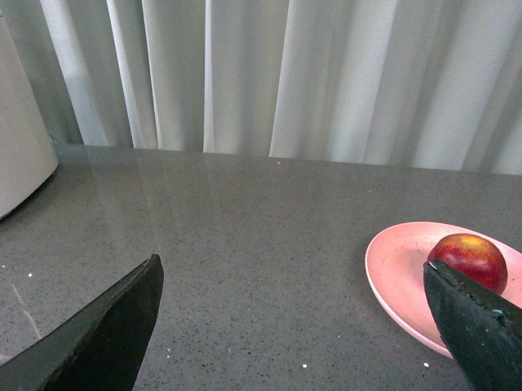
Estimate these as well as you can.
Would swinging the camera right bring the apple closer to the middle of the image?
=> yes
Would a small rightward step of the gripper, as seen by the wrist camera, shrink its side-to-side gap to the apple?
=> yes
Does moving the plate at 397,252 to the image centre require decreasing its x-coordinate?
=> yes
